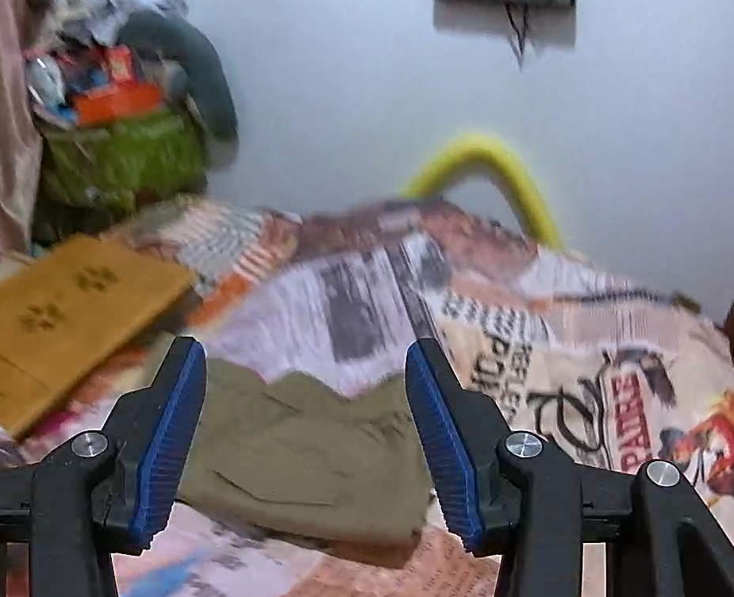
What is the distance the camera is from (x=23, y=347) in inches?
24.27

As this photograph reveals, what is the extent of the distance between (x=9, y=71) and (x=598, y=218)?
2.036m

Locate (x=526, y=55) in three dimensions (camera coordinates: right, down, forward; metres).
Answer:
(0.474, -0.663, 1.216)

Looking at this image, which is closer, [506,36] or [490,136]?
[506,36]

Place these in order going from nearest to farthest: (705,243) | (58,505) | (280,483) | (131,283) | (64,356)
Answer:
(58,505) → (280,483) → (64,356) → (131,283) → (705,243)

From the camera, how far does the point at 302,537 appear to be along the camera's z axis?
0.381 meters

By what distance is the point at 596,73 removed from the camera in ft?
3.840

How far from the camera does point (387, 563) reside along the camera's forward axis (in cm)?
36.5

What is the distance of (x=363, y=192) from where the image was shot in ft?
5.299

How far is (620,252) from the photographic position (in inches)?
55.88

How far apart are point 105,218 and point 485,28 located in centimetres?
137.7

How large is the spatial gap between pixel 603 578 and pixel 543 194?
1252mm

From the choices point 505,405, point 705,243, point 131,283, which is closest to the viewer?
point 505,405

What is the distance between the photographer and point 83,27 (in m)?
1.411

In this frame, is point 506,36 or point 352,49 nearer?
point 506,36

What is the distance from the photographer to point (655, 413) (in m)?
0.480

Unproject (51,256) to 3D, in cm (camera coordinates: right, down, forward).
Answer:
(-62.1, -6.7, 82.6)

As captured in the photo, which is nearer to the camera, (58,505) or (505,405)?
(58,505)

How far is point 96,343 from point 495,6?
1.284 m

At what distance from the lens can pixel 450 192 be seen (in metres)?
1.497

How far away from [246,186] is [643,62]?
1.433m

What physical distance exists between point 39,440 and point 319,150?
51.29 inches

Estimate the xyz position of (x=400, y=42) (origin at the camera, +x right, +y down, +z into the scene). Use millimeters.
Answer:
(117, -750, 1313)
